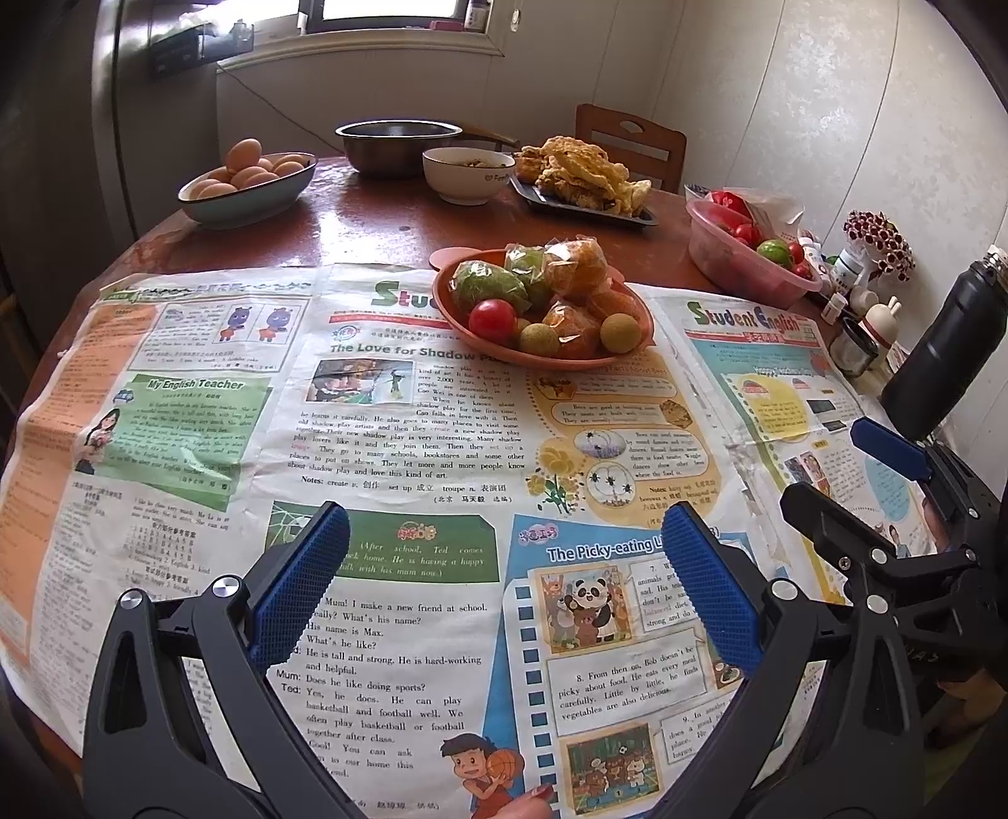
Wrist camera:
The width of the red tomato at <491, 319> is 2.5 centimeters.
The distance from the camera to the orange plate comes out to 21.4 centimeters.
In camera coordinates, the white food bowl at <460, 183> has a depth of 38.2 centimeters.
